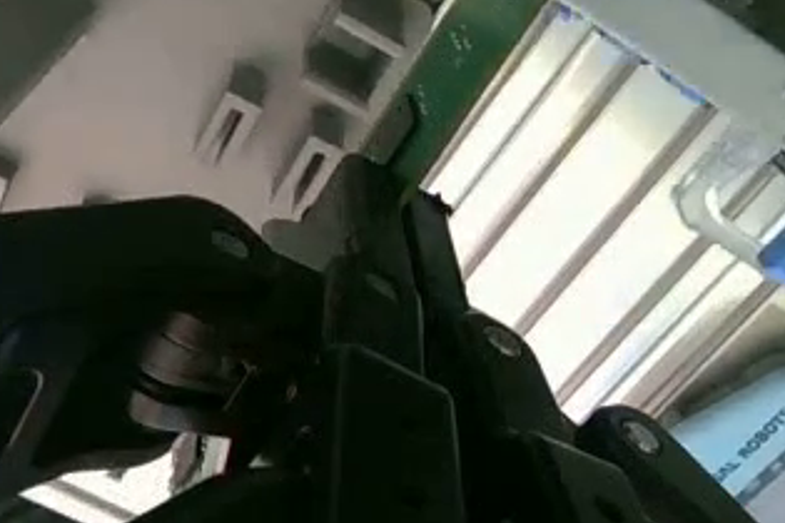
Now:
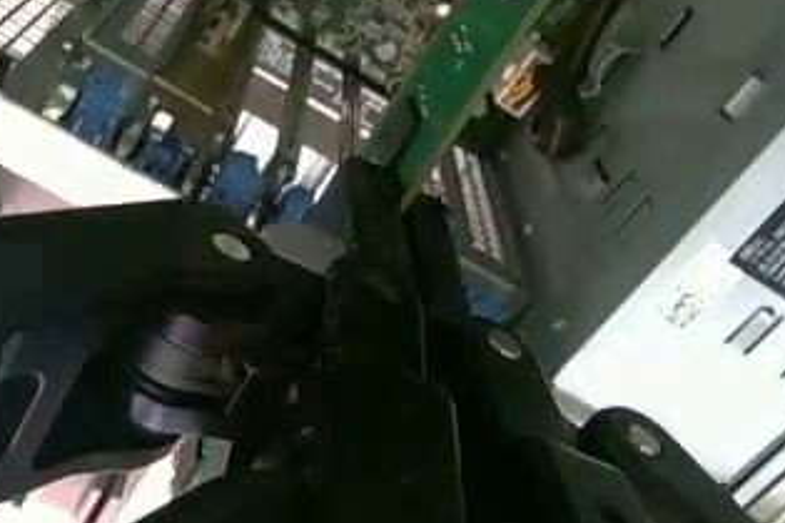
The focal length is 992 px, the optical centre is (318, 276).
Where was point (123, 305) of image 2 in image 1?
on the gripper
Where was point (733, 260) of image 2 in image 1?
out of view
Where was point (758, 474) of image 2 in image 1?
out of view
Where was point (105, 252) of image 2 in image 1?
on the gripper
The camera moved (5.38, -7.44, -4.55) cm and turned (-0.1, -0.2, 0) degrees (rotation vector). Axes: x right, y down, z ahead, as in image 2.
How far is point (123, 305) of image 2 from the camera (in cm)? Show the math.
Match in image 1: it moves with the camera, so can't triangulate
Depth by eye ≈ 10.1 cm
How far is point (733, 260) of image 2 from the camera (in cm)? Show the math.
Match in image 1: out of view, so can't triangulate
Depth by eye ≈ 24.6 cm
